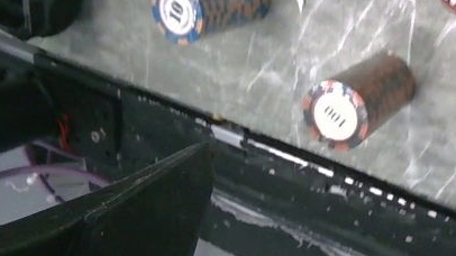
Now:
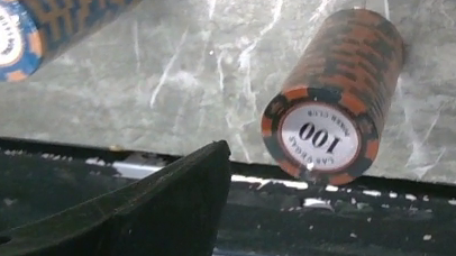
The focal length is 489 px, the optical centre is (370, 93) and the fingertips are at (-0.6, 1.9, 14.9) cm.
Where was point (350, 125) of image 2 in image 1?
[355, 112]
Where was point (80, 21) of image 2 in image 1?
[224, 20]
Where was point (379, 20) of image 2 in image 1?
[401, 64]
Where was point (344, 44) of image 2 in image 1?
[370, 69]
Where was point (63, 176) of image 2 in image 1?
[177, 127]
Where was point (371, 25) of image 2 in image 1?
[394, 65]
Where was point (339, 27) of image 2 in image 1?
[374, 61]
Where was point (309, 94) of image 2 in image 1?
[335, 86]
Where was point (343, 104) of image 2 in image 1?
[353, 97]
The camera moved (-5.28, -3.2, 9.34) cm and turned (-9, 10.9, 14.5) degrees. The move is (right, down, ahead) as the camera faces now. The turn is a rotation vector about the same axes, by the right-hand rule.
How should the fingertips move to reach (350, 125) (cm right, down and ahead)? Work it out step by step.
Same point in image 1: (355, 112)
Lens distortion: small
Without the rotation = (355, 112) rotated by (9, -10.9, -14.5) degrees = (256, 50)
Disparity in x = 256 - 350 = -94 px
Pixels from centre = 256 - 370 = -114 px
Depth = (focal length × move right - pixels from centre × move ahead) / disparity = (489 × (-5.28) - (-114) × 9.34) / (-94) = (-2581.92 - (-1064.76)) / (-94) = -1517.16 / (-94) = 16.1 cm
Right of the camera = (x - centre x) × depth / focal length = (350 - 370) × 16.1 / 489 = -0.7 cm
Down from the camera = (y - centre y) × depth / focal length = (125 - 93) × 16.1 / 489 = 1.1 cm
From the fingertips = (right, down, depth) - fingertips = (-0.7, 1.1, 16.1) - (-0.6, 1.9, 14.9) = (-0.1, -0.8, 1.2) cm
Would closing now pinch that exact spot? maybe
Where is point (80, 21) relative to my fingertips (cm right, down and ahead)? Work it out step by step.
Same point in image 1: (224, 20)
Lens distortion: small
Without the rotation = (224, 20) rotated by (9, -10.9, -14.5) degrees = (83, -13)
Disparity in y = -13 - 21 = -34 px
Pixels from centre = -13 - 93 = -106 px
Depth = (focal length × move down - pixels from centre × move ahead) / disparity = (489 × (-3.2) - (-106) × 9.34) / (-34) = (-1564.8 - (-990.04)) / (-34) = -574.76 / (-34) = 16.9 cm
Right of the camera = (x - centre x) × depth / focal length = (80 - 370) × 16.9 / 489 = -10.0 cm
Down from the camera = (y - centre y) × depth / focal length = (21 - 93) × 16.9 / 489 = -2.5 cm
From the fingertips = (right, down, depth) - fingertips = (-10.0, -2.5, 16.9) - (-0.6, 1.9, 14.9) = (-9.4, -4.4, 2.0) cm
Would closing now pinch that exact spot? no
